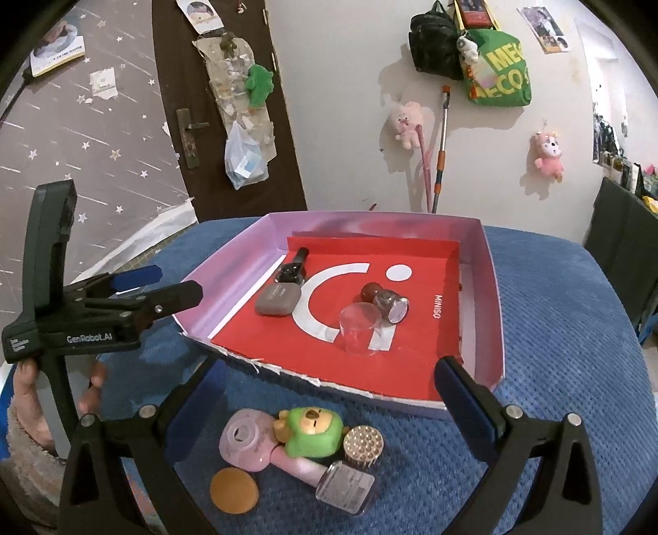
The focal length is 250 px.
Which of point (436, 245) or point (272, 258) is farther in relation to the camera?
point (272, 258)

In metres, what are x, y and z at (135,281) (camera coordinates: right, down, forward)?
(-0.191, -0.005, 0.196)

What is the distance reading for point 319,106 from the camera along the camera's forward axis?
114.1 cm

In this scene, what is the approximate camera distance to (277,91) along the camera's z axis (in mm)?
1092

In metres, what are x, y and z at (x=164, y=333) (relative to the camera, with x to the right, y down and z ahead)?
(-0.235, 0.067, 0.299)

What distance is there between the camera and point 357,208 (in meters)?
1.479

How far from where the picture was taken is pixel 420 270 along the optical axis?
0.305 m

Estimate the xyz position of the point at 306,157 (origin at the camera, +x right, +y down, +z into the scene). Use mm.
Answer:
(-141, -773, 1383)

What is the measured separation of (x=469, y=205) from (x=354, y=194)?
67.0 centimetres

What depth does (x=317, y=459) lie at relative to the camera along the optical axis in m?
0.151

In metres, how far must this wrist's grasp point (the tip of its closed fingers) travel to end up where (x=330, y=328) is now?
0.134

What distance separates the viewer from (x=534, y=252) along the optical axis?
30.1 cm

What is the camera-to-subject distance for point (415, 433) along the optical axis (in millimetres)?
158

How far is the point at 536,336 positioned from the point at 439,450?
15.8 cm

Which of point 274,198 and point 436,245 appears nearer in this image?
point 436,245

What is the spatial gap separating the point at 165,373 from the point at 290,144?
1.424 m

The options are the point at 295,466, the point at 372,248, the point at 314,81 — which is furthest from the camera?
the point at 314,81

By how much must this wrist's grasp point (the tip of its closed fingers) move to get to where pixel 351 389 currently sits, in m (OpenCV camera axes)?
(0.013, 0.033, 0.030)

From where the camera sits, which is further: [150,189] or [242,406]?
[150,189]

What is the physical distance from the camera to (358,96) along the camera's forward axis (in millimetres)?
1034

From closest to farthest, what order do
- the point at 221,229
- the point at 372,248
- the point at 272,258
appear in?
the point at 372,248, the point at 272,258, the point at 221,229

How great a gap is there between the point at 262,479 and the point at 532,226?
5.024 ft

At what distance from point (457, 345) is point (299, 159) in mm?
1496

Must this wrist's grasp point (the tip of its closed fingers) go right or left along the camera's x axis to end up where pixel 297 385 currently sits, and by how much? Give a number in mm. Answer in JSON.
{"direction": "left", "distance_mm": 29}

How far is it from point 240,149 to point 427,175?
87.9 cm

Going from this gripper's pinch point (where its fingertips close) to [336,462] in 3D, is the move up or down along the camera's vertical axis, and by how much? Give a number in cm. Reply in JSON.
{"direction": "down", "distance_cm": 7.9}

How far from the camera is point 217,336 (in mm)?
277
